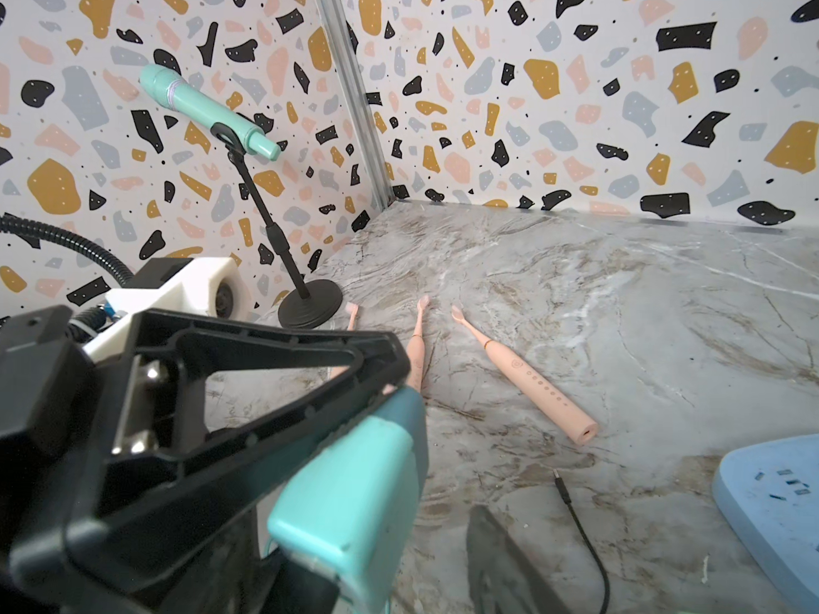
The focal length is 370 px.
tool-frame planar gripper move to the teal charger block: left by 0.005 m; up by 0.014 m
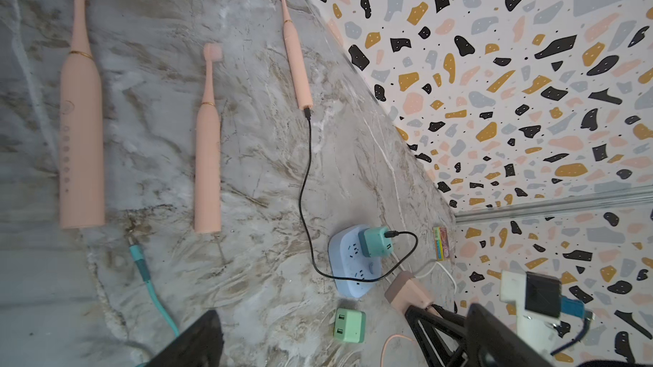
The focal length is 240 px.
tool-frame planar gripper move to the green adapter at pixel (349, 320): right by 0.015 m; down by 0.246 m
